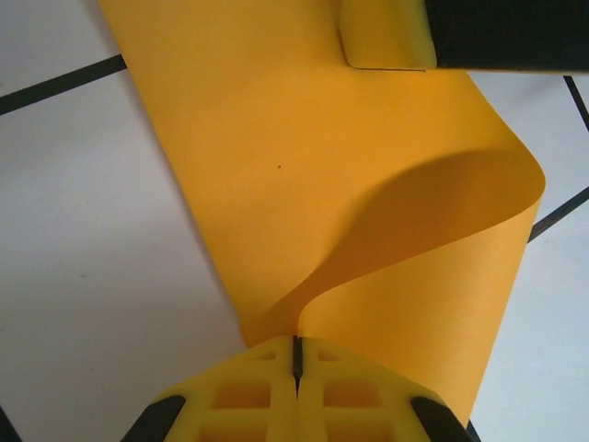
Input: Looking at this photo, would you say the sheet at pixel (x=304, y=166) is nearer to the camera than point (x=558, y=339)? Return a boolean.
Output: true
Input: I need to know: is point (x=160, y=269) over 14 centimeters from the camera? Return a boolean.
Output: false
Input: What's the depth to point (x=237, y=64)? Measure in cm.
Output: I'd estimate 9.9 centimeters.
